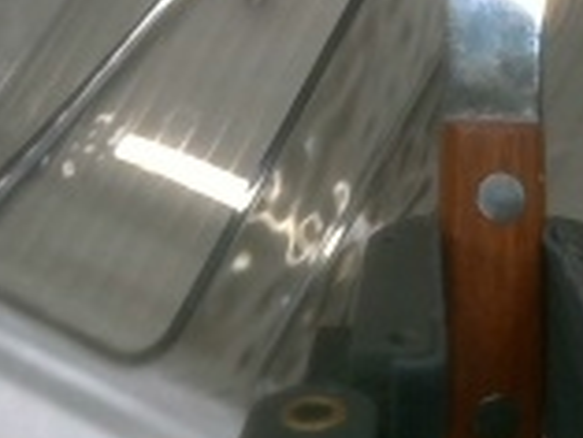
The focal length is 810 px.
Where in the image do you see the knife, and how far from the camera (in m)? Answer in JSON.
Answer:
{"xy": [492, 5], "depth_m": 0.090}

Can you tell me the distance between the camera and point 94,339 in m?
0.263

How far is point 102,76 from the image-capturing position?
11.83 inches

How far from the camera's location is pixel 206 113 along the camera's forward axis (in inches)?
11.14

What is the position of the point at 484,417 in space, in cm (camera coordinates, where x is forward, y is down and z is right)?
(8.4, 2.1, 2.1)

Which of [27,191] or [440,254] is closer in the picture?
[440,254]

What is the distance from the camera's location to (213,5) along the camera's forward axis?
299 millimetres

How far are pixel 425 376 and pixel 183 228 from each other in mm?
205

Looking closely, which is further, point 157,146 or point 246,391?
point 157,146

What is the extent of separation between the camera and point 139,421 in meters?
0.249

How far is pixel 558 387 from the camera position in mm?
80

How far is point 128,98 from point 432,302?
0.763ft

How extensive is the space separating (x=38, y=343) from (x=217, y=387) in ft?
0.208

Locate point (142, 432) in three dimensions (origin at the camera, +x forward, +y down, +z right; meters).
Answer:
(0.247, 0.063, -0.042)

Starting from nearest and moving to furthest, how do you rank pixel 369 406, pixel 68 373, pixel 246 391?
pixel 369 406
pixel 246 391
pixel 68 373

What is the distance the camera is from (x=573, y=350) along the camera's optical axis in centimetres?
7.6

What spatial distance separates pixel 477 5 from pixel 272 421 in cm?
5.2

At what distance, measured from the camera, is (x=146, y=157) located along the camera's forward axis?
283 mm

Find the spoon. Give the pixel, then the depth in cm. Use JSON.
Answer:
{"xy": [146, 24], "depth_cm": 30.4}
